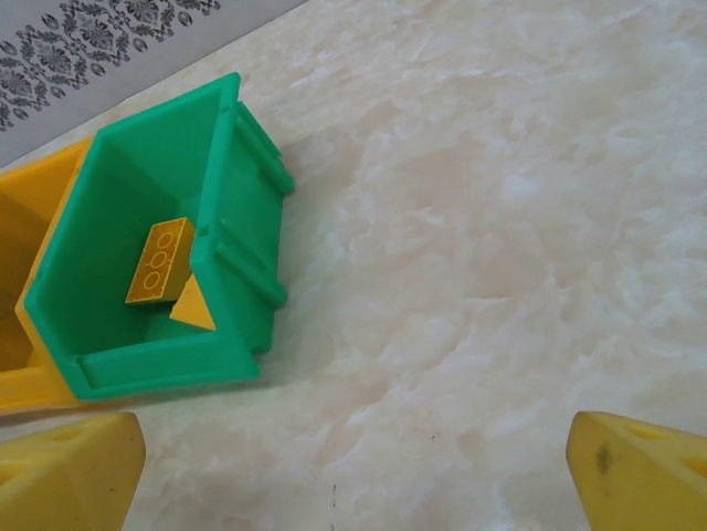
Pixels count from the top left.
* **est. distance the spot at pixel (238, 350) to the green bin at (166, 371):** 5.0 centimeters
* **est. distance the spot at pixel (423, 103) to the spot at pixel (645, 456):** 27.7 centimeters
* **est. distance the spot at pixel (256, 206) to the spot at pixel (465, 328):** 14.2 centimeters
* **est. distance the spot at pixel (203, 148) to the spot at pixel (122, 221):** 7.6 centimeters
